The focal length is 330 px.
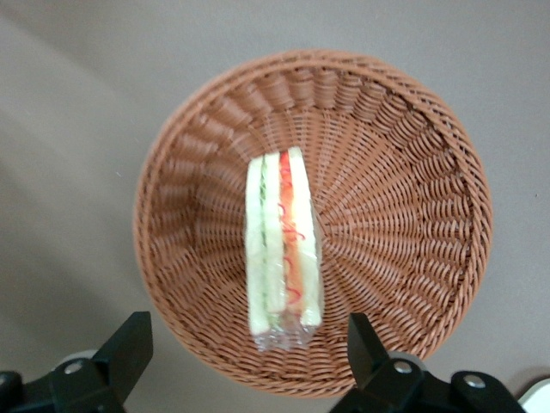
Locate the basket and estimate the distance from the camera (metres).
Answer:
(387, 216), 0.308 metres

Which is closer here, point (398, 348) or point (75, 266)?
point (398, 348)

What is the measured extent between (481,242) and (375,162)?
10.9 cm

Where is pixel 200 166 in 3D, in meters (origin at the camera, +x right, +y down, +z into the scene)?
(-0.071, -0.041, 0.307)

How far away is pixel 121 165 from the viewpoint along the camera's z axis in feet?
1.07

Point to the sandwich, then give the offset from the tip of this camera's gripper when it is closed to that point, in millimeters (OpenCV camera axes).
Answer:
(284, 249), offset (17, -26, 62)

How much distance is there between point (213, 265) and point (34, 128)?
0.22 m

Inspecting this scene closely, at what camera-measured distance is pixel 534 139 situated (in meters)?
0.31

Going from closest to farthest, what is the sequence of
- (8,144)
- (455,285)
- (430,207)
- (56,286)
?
(455,285) < (430,207) < (8,144) < (56,286)

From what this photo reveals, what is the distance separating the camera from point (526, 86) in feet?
0.98

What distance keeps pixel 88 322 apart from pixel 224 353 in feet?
0.53

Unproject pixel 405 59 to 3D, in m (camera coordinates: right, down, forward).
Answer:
(0.115, -0.136, 0.299)

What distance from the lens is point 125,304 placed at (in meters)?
0.35

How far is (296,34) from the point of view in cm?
30.0

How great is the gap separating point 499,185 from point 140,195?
32.6 centimetres

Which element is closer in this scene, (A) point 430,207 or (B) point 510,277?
(A) point 430,207

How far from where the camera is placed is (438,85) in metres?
0.30

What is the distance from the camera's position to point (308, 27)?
11.76 inches

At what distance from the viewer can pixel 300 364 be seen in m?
0.31
